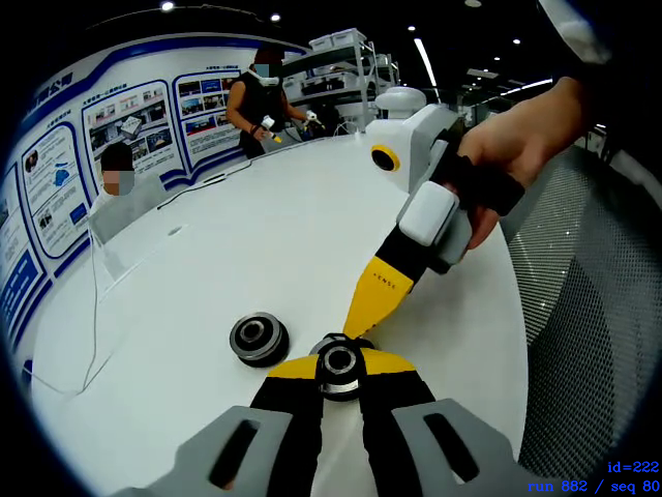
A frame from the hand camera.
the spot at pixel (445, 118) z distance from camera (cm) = 11.4
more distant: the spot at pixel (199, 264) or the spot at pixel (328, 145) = spot at pixel (328, 145)
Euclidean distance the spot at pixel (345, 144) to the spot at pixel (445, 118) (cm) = 102.1
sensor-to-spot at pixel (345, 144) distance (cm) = 102.2
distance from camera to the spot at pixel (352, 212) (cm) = 32.7
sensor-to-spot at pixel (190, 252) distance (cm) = 30.2
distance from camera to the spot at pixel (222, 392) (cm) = 12.0
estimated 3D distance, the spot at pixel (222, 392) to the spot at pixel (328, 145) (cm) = 115.4
